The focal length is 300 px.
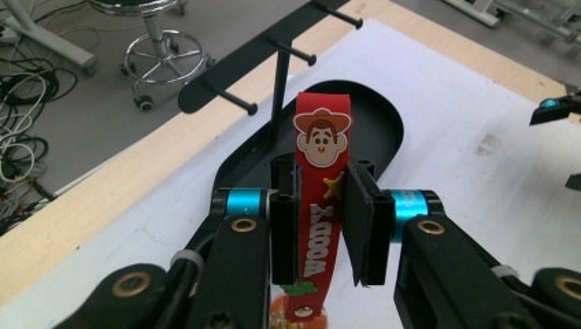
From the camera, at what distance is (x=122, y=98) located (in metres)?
1.252

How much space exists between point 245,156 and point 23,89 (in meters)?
1.359

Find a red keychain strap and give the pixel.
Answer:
(322,170)

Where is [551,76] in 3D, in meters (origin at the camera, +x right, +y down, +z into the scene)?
(1.465, -0.489, 1.643)

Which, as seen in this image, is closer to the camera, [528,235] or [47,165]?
[528,235]

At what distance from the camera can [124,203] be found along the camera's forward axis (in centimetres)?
35.9

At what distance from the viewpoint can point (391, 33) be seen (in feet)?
1.869

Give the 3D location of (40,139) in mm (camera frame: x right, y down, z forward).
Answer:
(-938, -92, 1109)

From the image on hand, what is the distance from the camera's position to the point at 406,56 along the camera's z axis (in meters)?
0.536

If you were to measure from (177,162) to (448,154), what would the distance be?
1.242ft

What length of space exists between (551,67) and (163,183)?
2196 millimetres

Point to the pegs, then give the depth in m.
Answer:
[298, 52], 0.226 m

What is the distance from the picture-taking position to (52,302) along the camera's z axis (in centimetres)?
28.2

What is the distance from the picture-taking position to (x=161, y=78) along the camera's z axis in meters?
1.286

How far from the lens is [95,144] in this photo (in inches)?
44.19

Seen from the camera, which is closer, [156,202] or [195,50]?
[156,202]

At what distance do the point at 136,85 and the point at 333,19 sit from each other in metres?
0.931

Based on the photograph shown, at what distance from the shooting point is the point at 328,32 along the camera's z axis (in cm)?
57.7

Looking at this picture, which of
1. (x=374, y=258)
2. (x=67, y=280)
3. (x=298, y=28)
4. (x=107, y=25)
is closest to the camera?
(x=374, y=258)
